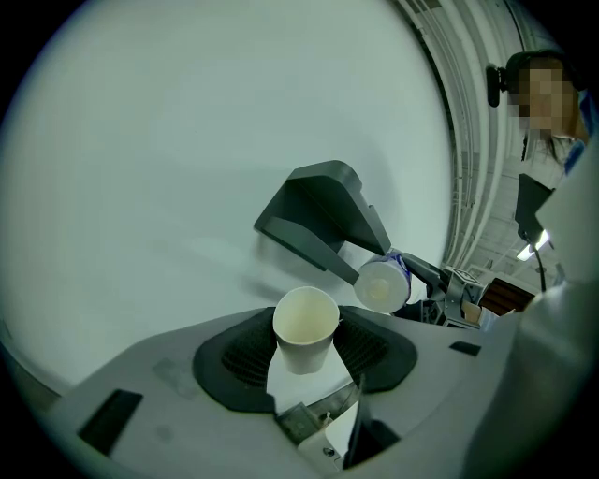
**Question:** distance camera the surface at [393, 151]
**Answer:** From the viewpoint of this photo, the surface at [393, 151] is 11.6 inches away.

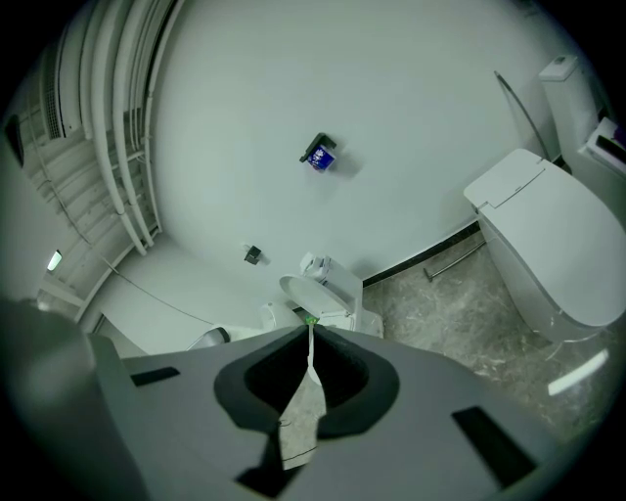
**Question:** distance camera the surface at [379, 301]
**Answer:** From the viewpoint of this photo, the surface at [379, 301] is 44.8 inches away.

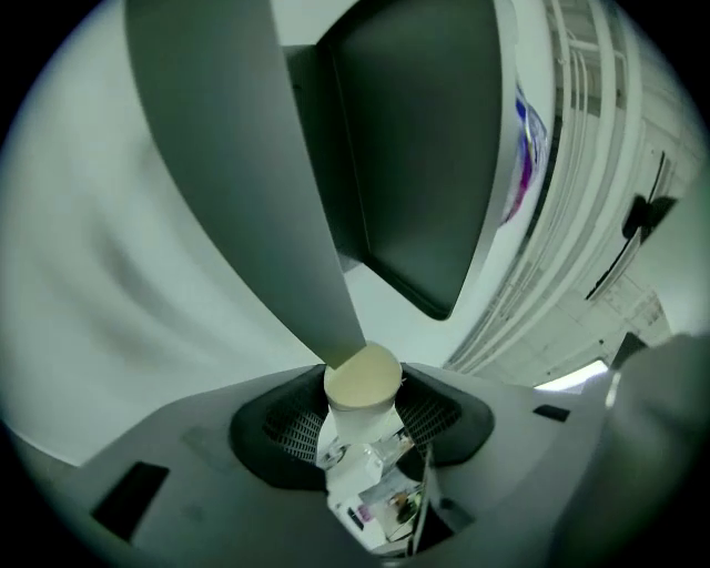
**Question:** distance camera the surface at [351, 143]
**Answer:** From the viewpoint of this photo, the surface at [351, 143] is 3.5 inches away.

